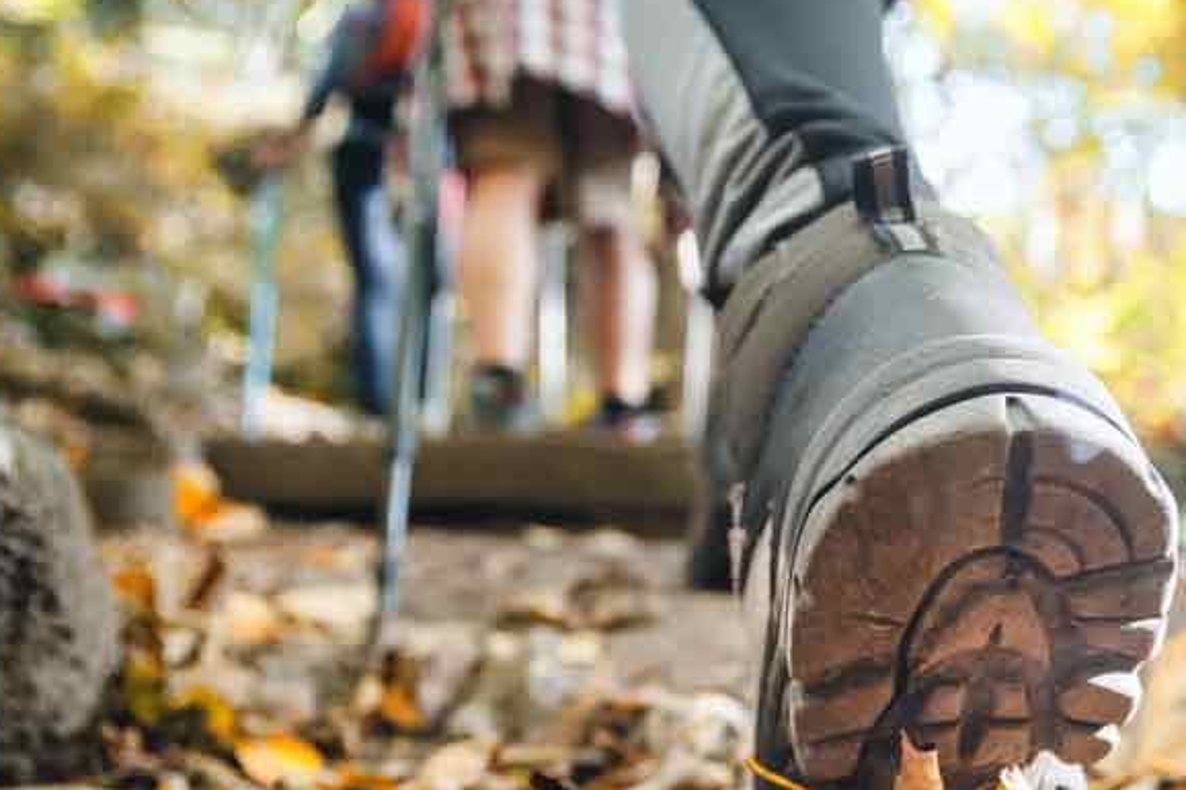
If you measured from the camera, would the point at (834,107) or the point at (1029,614) be closer? Answer in a sentence. -> Between the point at (834,107) and the point at (1029,614), the one more in the foreground is the point at (1029,614).
Need the closer of the point at (5,719) and the boot sole to the camera. Answer in a sentence. -> Measured from the camera, the closer of the point at (5,719) and the boot sole is the boot sole.
quick q: the point at (799,52) under 94 cm from the cam? -> yes
How far is the point at (5,719) from the boot sole at (975,596)? Answer in a sentence. -> The real-world distance between the point at (5,719) and the boot sole at (975,596) is approximately 41.1 cm.
Kindly provide the distance between the point at (834,107) and the point at (799,52). Answer in a sentence. -> The point at (834,107) and the point at (799,52) sit about 3.0 cm from each other.
